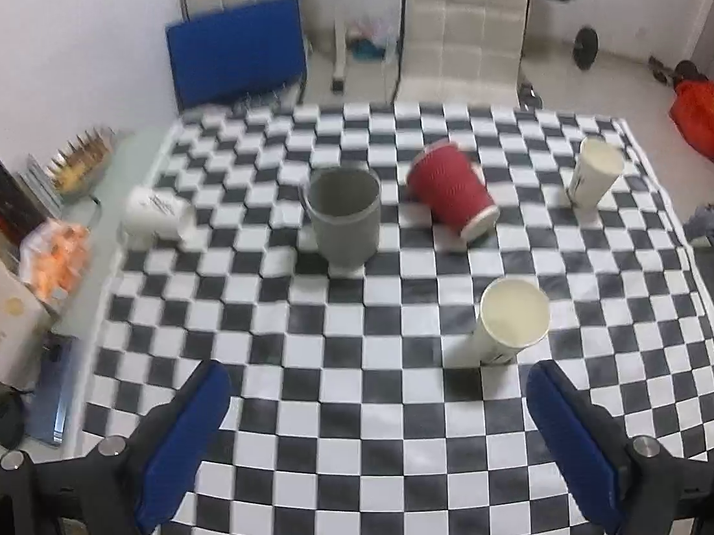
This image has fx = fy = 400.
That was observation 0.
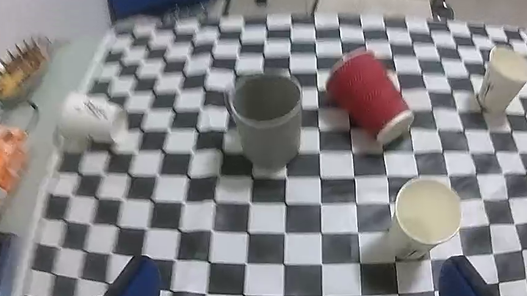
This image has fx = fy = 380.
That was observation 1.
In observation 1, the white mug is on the left.
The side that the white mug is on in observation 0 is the left.
